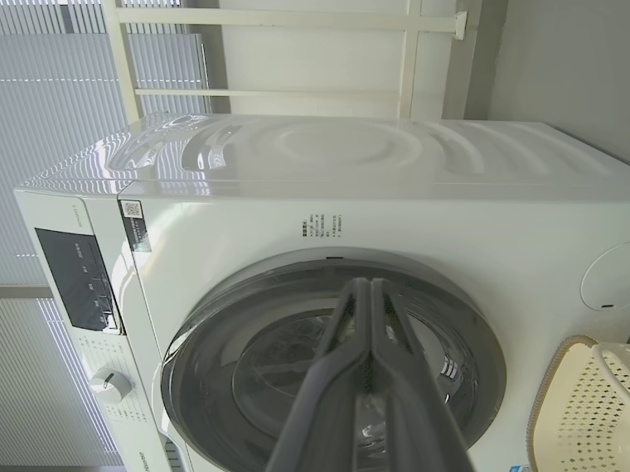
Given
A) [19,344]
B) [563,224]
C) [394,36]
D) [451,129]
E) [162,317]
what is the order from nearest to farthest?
[563,224] → [162,317] → [451,129] → [394,36] → [19,344]

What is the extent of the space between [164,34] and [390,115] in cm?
63.9

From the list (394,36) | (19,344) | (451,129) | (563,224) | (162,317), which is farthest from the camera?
(19,344)

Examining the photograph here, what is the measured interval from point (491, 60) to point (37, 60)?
1.239 meters

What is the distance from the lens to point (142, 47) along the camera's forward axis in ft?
3.646

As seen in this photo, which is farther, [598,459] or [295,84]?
[295,84]

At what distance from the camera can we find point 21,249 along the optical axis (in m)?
1.454

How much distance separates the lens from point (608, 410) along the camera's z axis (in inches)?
22.56

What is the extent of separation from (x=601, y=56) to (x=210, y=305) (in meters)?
0.718

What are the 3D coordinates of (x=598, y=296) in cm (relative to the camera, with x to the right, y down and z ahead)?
(36.9, 8.0, 49.8)

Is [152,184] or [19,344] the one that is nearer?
[152,184]

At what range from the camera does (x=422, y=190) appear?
1.509 feet

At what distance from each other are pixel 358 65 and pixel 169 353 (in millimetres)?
892

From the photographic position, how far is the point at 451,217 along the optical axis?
1.474 feet

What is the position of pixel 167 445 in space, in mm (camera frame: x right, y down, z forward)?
(-233, 334, 685)

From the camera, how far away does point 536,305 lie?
0.508m

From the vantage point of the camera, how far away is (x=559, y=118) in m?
0.754

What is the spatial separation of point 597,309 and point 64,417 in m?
2.052

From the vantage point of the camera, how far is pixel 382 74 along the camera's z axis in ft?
3.637

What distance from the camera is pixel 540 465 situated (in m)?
0.591

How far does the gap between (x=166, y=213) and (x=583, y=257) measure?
493 mm

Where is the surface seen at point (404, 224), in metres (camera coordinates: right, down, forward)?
(0.102, -0.013, 0.456)

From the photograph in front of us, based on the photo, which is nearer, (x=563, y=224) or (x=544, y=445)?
(x=563, y=224)
